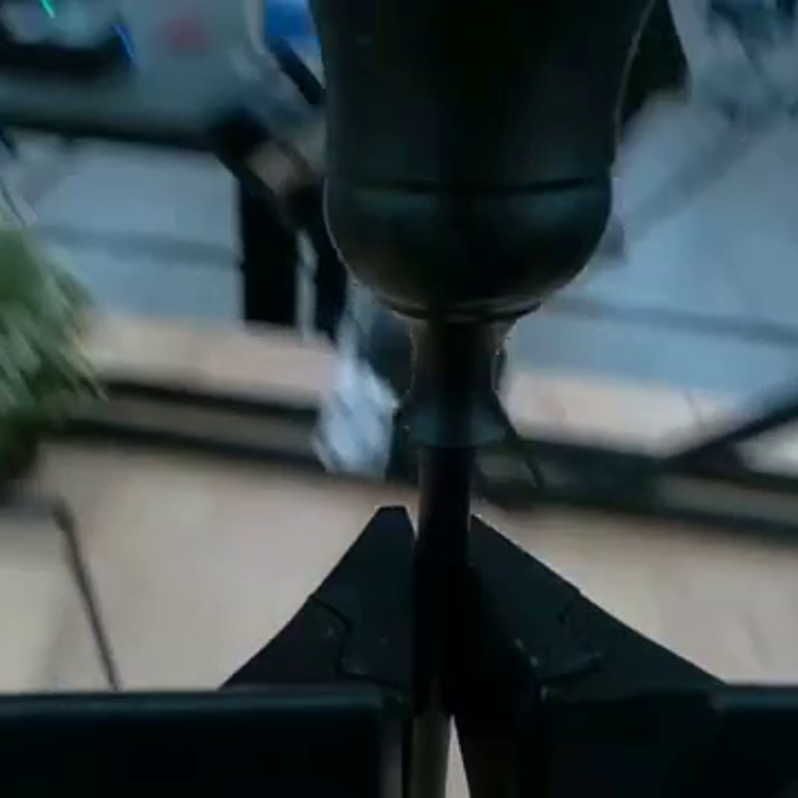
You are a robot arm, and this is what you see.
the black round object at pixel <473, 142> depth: 70 mm
